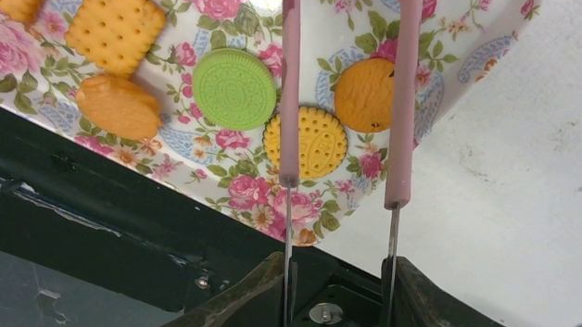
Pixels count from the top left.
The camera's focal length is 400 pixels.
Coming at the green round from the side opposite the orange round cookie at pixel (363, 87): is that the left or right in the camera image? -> Left
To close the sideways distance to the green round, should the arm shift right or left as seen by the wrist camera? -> Left
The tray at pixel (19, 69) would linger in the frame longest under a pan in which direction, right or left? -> Left
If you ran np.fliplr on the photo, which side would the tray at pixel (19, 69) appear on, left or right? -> Right
